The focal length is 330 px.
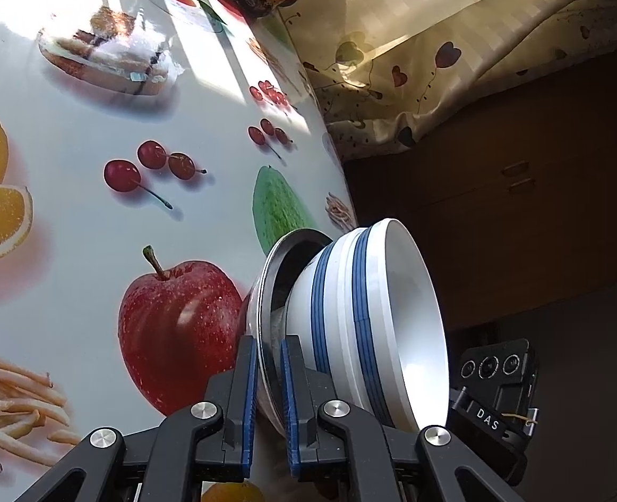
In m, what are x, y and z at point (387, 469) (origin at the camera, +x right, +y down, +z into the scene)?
(0.018, 0.045, 0.056)

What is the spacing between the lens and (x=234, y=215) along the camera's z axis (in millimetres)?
204

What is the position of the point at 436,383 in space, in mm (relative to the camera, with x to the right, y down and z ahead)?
(79, 77, 173)

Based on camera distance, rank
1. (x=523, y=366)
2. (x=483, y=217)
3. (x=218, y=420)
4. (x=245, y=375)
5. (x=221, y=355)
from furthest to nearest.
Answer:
(x=483, y=217)
(x=523, y=366)
(x=221, y=355)
(x=245, y=375)
(x=218, y=420)

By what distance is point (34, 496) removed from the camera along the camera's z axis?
0.033 metres

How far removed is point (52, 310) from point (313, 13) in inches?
24.31

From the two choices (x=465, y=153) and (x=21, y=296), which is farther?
(x=465, y=153)

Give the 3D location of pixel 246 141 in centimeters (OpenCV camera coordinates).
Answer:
(-4.7, -8.6, 24.1)

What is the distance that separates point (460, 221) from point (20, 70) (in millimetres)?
1047

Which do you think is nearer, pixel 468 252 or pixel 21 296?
pixel 21 296

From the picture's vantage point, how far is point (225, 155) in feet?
0.698

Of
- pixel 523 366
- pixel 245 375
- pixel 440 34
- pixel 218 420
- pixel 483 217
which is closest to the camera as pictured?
pixel 218 420

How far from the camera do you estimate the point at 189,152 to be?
7.19 inches

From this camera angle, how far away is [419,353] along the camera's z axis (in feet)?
0.603

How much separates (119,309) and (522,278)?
1038 millimetres

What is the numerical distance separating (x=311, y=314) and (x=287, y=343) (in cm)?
1.8

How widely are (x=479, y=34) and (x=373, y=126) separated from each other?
0.314 metres

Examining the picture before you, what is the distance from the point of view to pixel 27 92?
9.4 cm

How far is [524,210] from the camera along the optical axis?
32.82 inches

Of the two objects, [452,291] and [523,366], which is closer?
[523,366]

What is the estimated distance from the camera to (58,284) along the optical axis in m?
0.098

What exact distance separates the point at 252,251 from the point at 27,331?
146mm

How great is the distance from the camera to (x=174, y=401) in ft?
0.420
